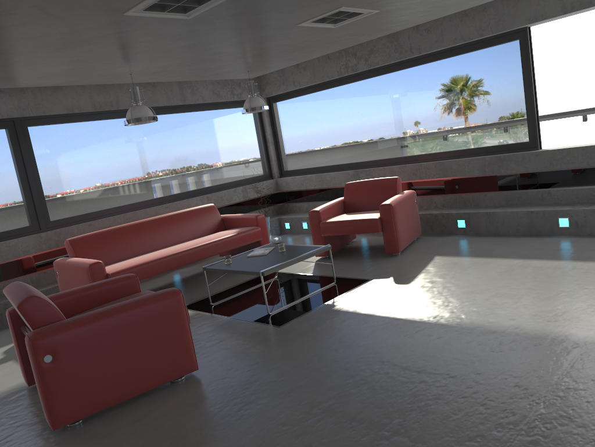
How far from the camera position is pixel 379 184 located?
23.2 feet

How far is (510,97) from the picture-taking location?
660 cm

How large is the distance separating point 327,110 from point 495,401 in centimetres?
657

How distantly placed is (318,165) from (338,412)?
21.3 ft

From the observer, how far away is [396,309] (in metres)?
4.47

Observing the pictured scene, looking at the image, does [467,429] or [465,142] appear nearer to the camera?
[467,429]

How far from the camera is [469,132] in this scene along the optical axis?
7.08 m

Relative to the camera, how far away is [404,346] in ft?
12.2

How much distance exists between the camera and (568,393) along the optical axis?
9.10ft

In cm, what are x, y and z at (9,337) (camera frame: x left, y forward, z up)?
(317, 567, -125)

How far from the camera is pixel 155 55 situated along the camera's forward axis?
516cm

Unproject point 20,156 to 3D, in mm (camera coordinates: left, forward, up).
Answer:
(3551, 6608, 861)

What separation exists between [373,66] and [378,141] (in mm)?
1141

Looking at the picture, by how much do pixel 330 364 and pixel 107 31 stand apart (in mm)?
3032

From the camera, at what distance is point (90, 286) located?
4.32 m

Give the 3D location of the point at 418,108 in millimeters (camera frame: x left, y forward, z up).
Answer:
(-1762, 7531, 1677)

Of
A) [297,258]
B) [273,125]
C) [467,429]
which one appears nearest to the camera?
[467,429]

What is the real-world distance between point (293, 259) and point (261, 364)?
1.50m

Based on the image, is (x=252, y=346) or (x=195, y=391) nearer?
(x=195, y=391)

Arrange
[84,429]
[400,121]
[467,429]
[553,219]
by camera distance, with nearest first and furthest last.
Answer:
[467,429] → [84,429] → [553,219] → [400,121]

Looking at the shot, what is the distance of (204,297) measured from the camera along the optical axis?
5.92 m

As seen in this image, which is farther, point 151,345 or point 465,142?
point 465,142

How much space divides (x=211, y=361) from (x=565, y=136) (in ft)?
23.1
